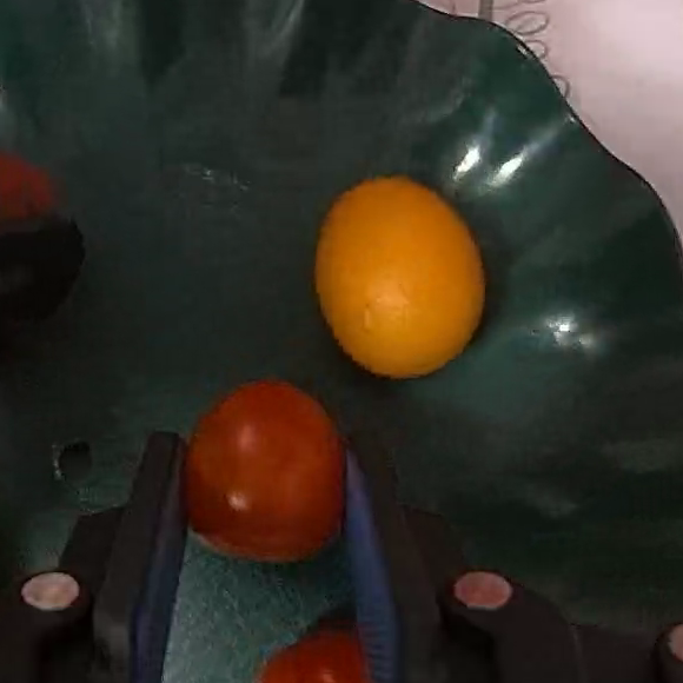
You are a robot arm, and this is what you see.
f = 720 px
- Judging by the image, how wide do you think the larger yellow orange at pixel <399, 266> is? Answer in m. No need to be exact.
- 0.03 metres.
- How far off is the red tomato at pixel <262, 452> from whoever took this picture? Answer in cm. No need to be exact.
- 11 centimetres.
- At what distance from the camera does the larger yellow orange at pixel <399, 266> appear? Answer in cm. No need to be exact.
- 12 centimetres.
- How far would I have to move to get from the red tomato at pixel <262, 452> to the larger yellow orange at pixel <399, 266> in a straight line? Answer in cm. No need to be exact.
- 4 centimetres.
